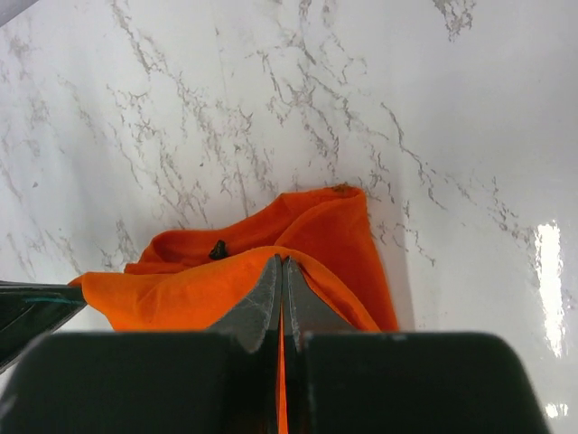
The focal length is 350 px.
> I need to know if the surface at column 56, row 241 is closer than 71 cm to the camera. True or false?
true
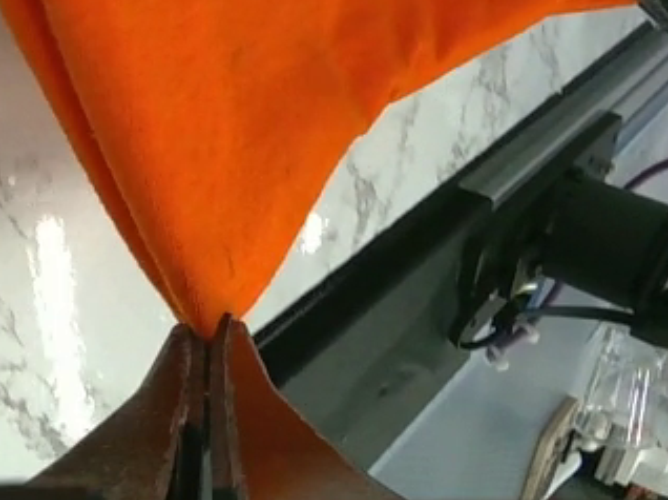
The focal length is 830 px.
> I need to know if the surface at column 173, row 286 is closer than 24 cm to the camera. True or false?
true
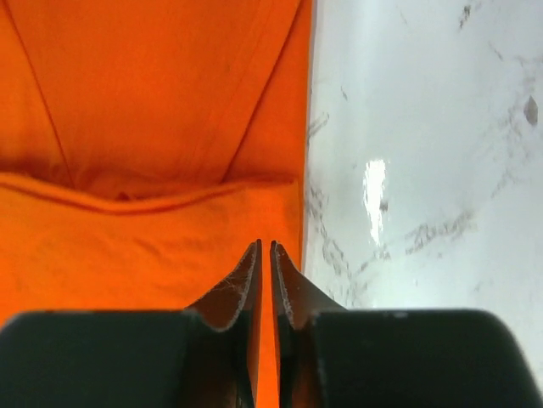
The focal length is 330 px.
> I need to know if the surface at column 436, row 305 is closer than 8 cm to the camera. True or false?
false
